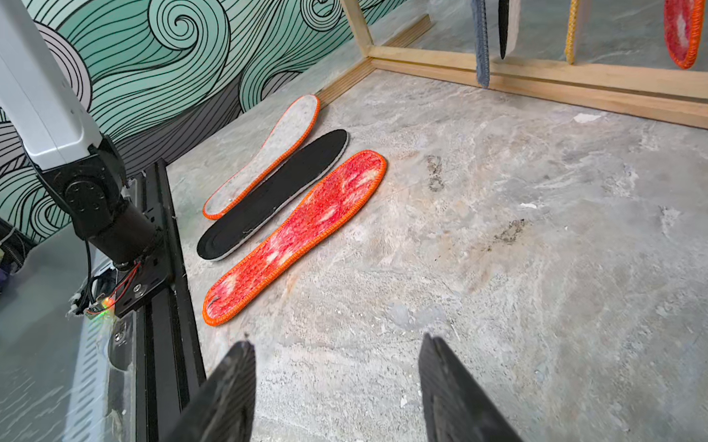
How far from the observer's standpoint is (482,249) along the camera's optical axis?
270 mm

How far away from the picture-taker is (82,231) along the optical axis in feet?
1.21

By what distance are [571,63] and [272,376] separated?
1.217 ft

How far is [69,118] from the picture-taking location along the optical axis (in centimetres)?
31.3

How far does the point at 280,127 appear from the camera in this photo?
0.53m

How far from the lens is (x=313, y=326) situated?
0.921 feet

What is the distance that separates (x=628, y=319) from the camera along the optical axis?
207 mm

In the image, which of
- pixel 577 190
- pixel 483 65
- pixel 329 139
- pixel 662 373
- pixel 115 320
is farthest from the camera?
pixel 329 139

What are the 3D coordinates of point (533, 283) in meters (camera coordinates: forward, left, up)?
(0.239, -0.120, -0.038)

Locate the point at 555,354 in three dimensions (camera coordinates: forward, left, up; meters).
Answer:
(0.208, -0.115, -0.070)

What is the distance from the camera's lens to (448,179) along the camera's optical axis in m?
0.34

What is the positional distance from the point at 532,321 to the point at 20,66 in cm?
46.4

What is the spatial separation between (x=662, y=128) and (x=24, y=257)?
0.95 m

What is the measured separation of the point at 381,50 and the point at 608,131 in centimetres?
35.6

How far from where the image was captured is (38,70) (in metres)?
0.28

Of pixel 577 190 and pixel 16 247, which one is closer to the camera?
pixel 577 190

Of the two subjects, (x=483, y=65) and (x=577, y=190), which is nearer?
(x=577, y=190)

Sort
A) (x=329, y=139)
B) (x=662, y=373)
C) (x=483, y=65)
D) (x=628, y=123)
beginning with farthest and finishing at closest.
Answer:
(x=329, y=139) > (x=483, y=65) > (x=628, y=123) > (x=662, y=373)

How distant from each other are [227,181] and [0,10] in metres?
0.29

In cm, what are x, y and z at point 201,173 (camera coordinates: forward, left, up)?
(57.5, 27.3, 8.0)

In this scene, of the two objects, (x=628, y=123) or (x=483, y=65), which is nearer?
(x=628, y=123)

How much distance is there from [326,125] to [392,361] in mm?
370

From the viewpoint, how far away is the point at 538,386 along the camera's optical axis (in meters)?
0.20
